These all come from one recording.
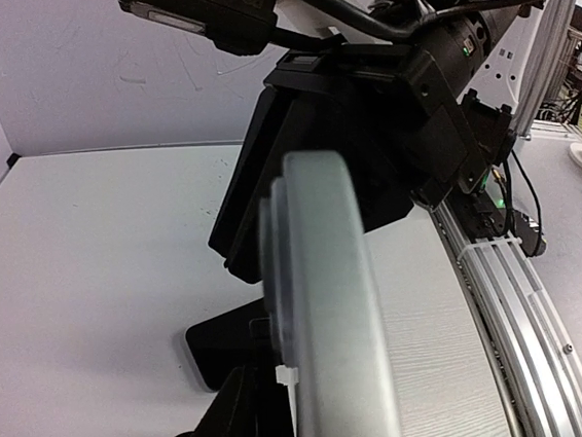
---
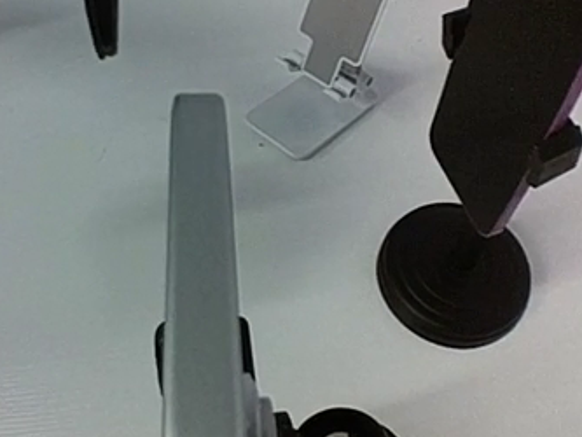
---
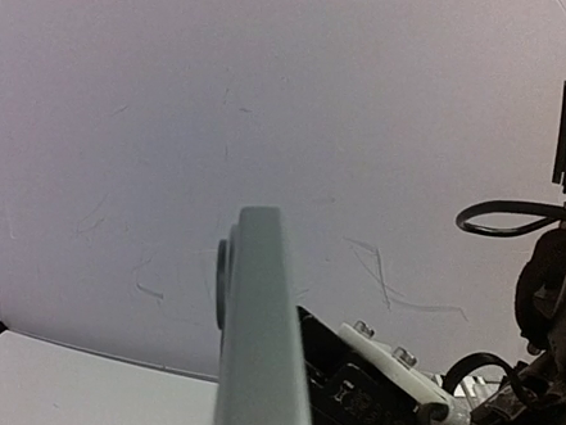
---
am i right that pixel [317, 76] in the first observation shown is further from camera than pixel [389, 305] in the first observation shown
no

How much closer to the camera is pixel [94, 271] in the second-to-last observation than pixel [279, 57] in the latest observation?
0.147 m

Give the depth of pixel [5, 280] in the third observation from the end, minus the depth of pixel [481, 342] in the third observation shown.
-0.251 m

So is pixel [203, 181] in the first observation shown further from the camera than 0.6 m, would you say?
no

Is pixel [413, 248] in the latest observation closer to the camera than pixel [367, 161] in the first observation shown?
no

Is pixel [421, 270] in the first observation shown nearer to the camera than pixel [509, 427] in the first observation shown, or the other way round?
pixel [509, 427] in the first observation shown

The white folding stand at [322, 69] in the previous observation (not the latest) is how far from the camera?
0.473 m

